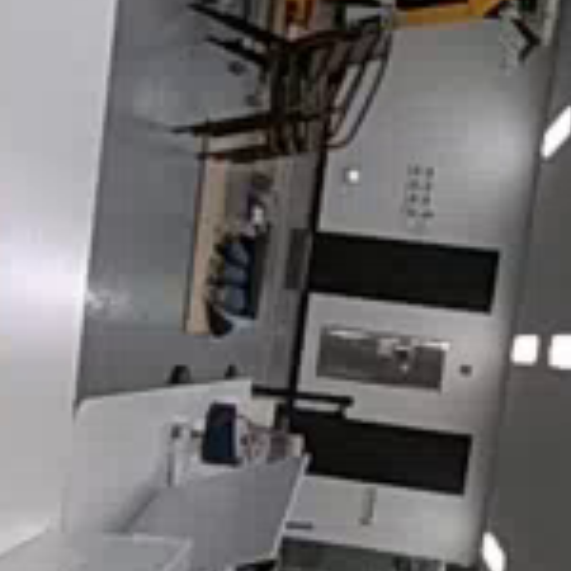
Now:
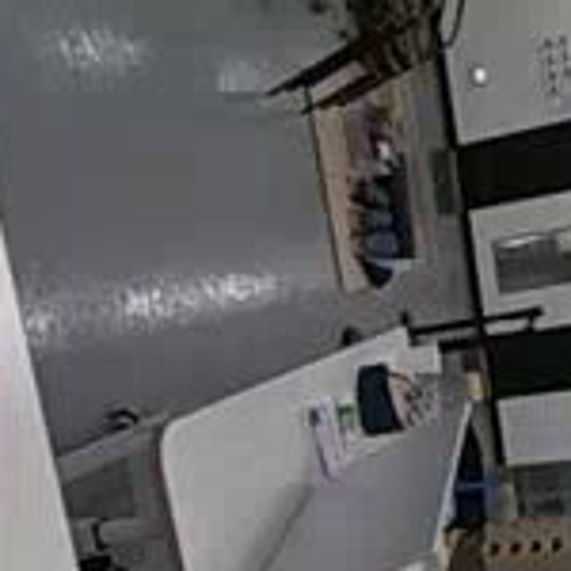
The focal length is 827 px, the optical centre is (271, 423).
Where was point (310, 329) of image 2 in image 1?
[147, 355]
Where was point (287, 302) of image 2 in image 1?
[135, 324]
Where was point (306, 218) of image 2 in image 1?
[171, 253]
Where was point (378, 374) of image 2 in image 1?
[227, 413]
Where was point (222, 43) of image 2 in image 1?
[145, 69]
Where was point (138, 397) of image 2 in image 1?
out of view
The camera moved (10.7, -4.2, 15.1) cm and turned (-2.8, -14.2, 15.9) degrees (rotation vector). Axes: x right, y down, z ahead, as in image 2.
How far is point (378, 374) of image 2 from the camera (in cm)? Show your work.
In image 1: (227, 413)
Lens distortion: small
Without the rotation = (227, 413) rotated by (2.8, 14.2, -15.9) degrees = (425, 356)
Disparity in x = 425 - 378 = 47 px
Pixels from centre = 425 - 271 = 154 px
Depth = (focal length * move right - pixels from centre * move ahead) / disparity = (827 * 10.7 - 154 * 15.1) / 47 = (8848.9 - 2325.4) / 47 = 6523.5 / 47 = 138.8 cm
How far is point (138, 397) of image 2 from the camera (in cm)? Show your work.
In image 1: out of view, so can't triangulate
Depth by eye: about 257.8 cm
